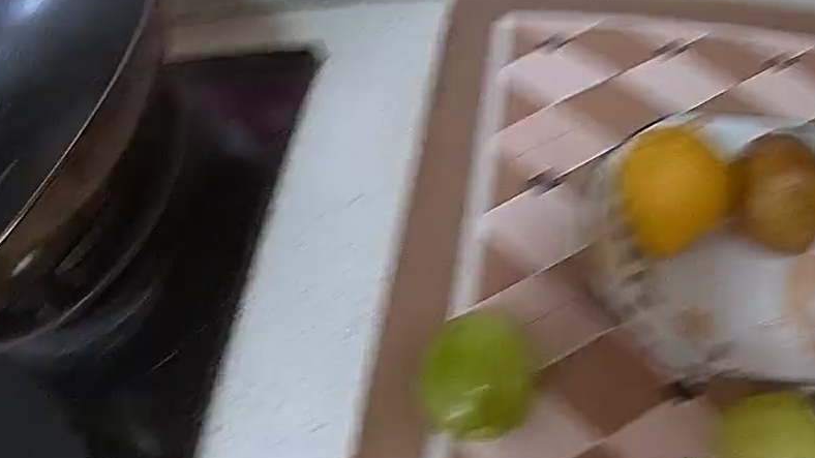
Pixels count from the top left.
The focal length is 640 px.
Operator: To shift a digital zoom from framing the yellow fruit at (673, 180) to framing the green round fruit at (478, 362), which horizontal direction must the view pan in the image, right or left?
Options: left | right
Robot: left
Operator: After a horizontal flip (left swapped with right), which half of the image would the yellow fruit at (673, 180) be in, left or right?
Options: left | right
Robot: left
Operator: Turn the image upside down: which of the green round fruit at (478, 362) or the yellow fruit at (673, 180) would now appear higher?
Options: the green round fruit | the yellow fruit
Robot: the green round fruit
